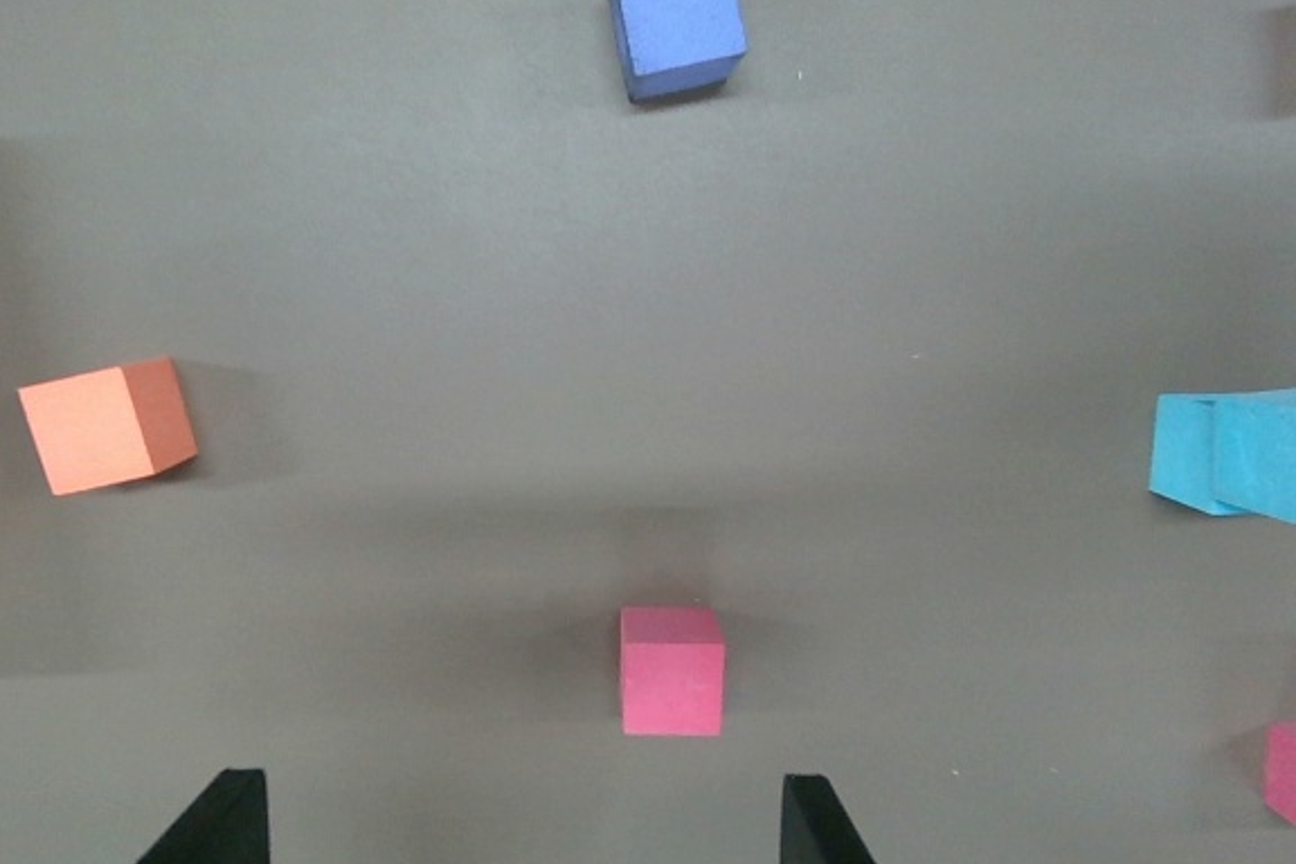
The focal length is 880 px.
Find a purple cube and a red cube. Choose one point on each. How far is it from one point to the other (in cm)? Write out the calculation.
Purple cube: pixel (676, 14), depth ≈ 43.8 cm
Red cube: pixel (669, 669), depth ≈ 50.8 cm
Difference across the image ≈ 34.7 cm
Depth difference = 50.8 - 43.8 = 7.0 cm
Total distance = √(difference across the image² + depth difference²) = √(34.7² + 7.0²) = 35.4 cm
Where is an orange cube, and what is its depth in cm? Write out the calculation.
Location: (104, 426)
Edges: (97, 370), (122, 481)
Size in the image = √((122 - 97)² + (481 - 370)²) = 114 px
Real size ≈ 6.3 cm
Depth = focal length × real size / size in the image = 880 × 6.3 / 114 = 48.6 cm
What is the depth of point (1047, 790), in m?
0.596
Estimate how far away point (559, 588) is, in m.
0.562
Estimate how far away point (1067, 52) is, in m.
0.497
